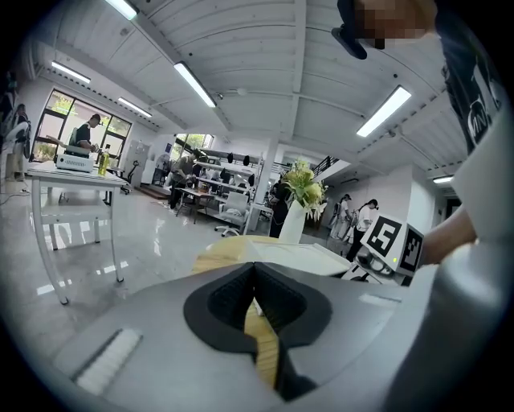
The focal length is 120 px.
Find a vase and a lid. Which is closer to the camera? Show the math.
Vase: pixel (299, 213), depth ≈ 40.4 cm
Lid: pixel (302, 256), depth ≈ 27.6 cm
Depths: 27.6 < 40.4
Closer: lid
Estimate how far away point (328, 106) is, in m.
1.790
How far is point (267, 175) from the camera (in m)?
3.407
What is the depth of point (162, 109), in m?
2.708
